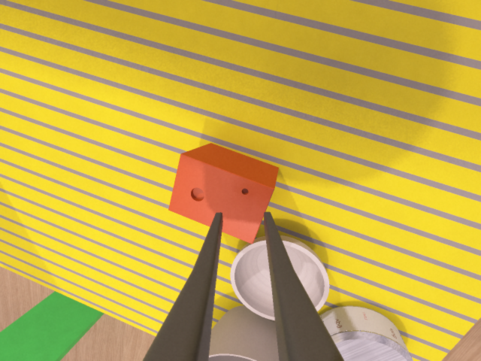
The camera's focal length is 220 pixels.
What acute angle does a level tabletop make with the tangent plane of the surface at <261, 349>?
86 degrees
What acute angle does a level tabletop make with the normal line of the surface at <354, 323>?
0 degrees
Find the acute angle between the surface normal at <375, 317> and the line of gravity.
90 degrees
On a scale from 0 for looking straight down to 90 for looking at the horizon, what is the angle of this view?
21 degrees
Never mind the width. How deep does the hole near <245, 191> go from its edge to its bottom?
0.3 centimetres
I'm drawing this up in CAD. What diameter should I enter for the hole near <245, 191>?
0.5 centimetres
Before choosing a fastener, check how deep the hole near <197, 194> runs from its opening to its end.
0.4 centimetres
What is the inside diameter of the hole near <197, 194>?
1.0 centimetres
